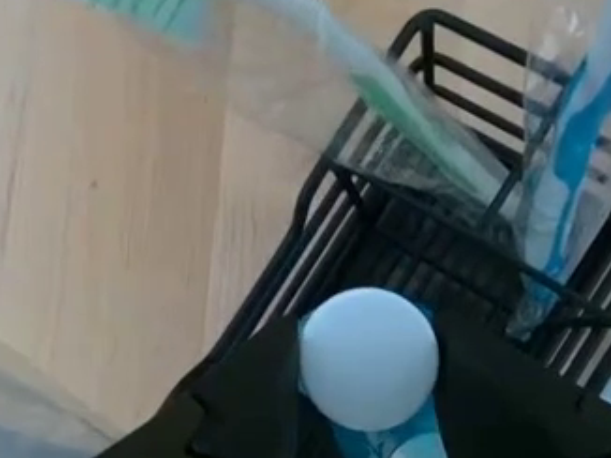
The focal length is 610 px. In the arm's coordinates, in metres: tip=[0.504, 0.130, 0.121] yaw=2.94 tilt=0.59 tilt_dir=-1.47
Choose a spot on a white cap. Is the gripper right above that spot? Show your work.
White cap: at (368, 351)
Where the gripper would land: (361, 335)
Error right in the picture ≈ 0.003 m
Error up in the picture ≈ -0.003 m
Picture right, in the arm's axes = (cos(yaw), sin(yaw)) = (cos(2.94), sin(2.94)) = (-0.980, 0.200)
Picture up, in the arm's axes = (-sin(yaw), cos(yaw)) = (-0.200, -0.980)
Move = error right * picture right + error up * picture up = 0.003 * (-0.980, 0.200) + (-0.003) * (-0.200, -0.980) = (-0.002, 0.004) m
Goal = tip + move = (0.504, 0.130) + (-0.002, 0.004) = (0.502, 0.134) m
Length of the move = sqrt((-0.002)^2 + 0.004^2) = 0.004 m
Lined up (within 0.02 m)? 0.004 < 0.02, so yes
